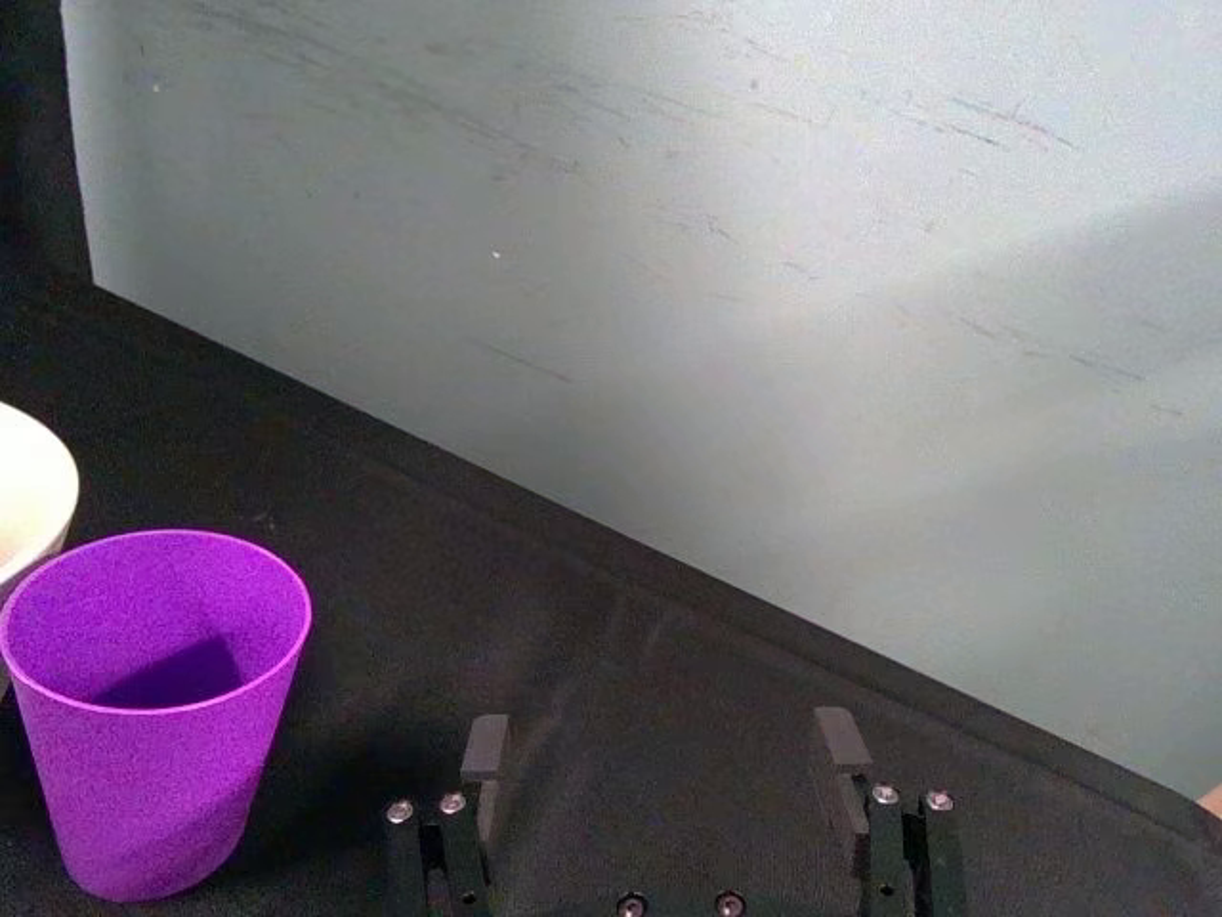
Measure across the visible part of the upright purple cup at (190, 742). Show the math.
Physical size: about 9.4 cm
Endpoints: (126, 533), (226, 860)
Size in the image = sqrt((226 - 126)^2 + (860 - 533)^2) = 342 px
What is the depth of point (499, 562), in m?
0.369
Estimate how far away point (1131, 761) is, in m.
0.687
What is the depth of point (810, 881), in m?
0.268
